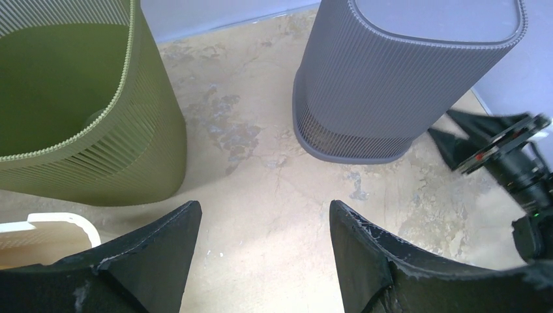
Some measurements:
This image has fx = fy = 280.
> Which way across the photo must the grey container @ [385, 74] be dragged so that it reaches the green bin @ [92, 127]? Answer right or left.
left
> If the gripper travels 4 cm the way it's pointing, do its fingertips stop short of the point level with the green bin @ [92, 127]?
yes
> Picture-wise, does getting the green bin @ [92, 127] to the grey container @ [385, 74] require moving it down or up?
up
